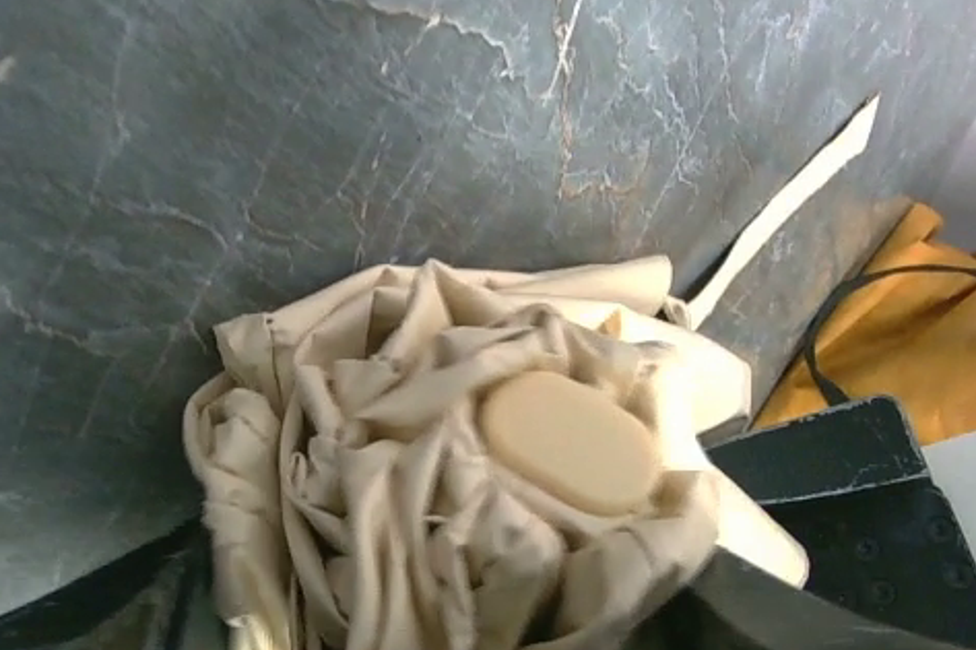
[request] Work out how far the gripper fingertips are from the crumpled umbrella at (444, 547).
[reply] 5.2 cm.
